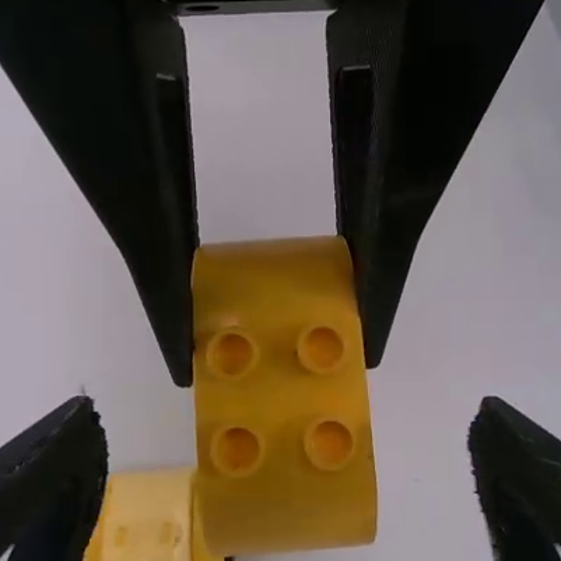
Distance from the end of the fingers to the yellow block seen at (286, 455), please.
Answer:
About 5mm.
